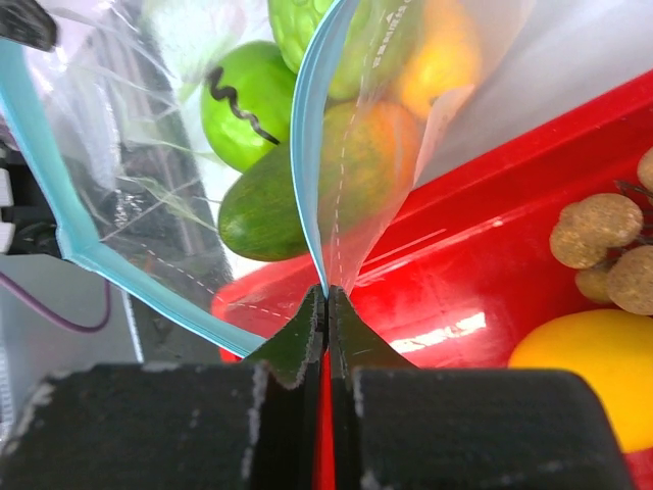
[INFO] the orange-green mango at x=369, y=155 z distance from camera: 21.0 centimetres
[INFO] pixel x=391, y=395 z distance from camera: 3.3 centimetres
[INFO] pixel x=595, y=374 z distance from camera: 18.1 centimetres
[INFO] pixel x=384, y=272 z distance from camera: 30.0 centimetres
[INFO] pixel x=493, y=332 z distance from camera: 25.9 centimetres
[INFO] pixel x=23, y=421 z distance from camera: 3.2 centimetres
[INFO] measured depth of pixel x=538, y=138: 18.8 centimetres
